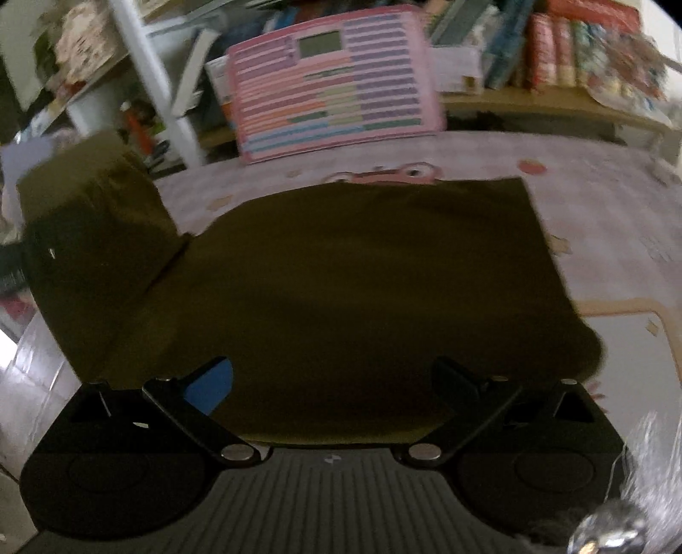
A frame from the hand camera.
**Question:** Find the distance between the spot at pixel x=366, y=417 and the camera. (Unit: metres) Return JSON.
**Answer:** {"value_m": 0.159}

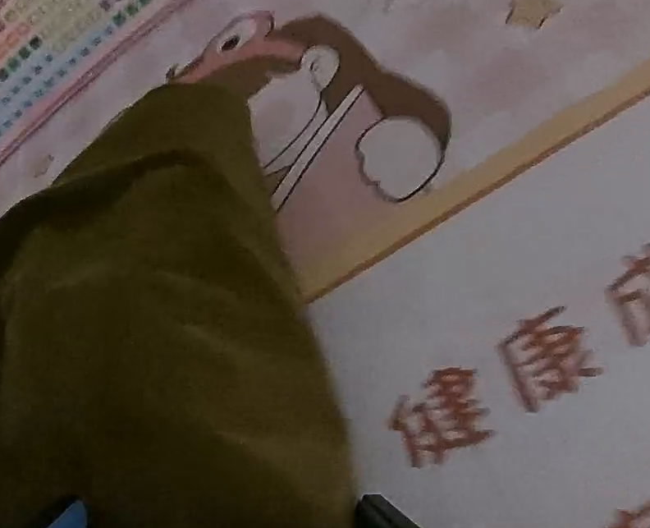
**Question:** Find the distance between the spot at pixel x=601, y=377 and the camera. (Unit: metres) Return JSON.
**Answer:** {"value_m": 0.157}

